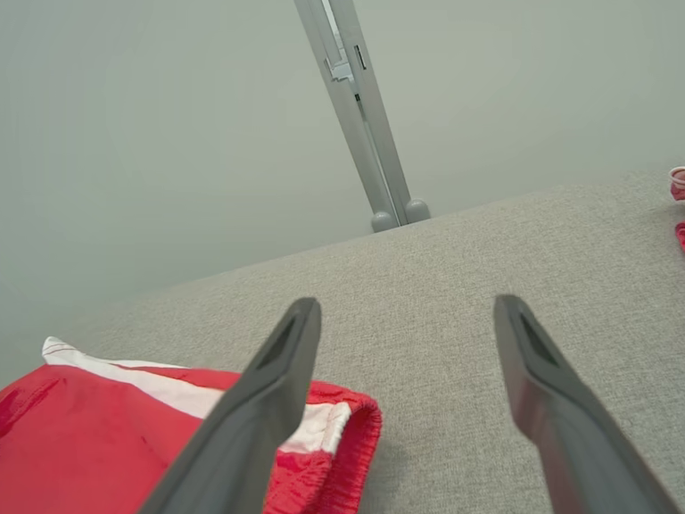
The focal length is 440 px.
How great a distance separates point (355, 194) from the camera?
74.6cm

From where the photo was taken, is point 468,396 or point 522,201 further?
point 522,201

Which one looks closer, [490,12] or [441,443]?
[441,443]

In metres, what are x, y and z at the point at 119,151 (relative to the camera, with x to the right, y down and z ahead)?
(-0.348, -0.166, 0.736)

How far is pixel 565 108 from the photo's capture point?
645 mm

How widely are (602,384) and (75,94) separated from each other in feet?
2.55

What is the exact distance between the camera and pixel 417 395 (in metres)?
0.23

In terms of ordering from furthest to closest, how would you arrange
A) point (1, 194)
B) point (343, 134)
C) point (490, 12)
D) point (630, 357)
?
point (1, 194)
point (343, 134)
point (490, 12)
point (630, 357)

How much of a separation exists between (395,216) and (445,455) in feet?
1.92

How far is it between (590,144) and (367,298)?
1.809 ft

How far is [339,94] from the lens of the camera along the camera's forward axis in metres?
0.67

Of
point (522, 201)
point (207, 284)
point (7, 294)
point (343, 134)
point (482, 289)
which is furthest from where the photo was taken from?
point (7, 294)

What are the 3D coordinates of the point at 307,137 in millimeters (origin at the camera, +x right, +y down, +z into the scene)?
(-51, -185, 702)

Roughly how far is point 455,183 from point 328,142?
219 millimetres

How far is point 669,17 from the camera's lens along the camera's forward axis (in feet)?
1.86

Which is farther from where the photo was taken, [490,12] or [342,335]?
[490,12]

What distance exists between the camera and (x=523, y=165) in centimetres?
69.7

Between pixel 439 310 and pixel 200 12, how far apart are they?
1.839 feet

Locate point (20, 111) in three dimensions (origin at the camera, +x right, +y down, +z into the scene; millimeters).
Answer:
(-484, -219, 713)

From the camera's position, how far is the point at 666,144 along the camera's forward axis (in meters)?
0.65

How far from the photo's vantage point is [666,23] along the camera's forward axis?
1.878 feet

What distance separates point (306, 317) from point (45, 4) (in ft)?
2.45

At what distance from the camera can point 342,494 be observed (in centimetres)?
19.1
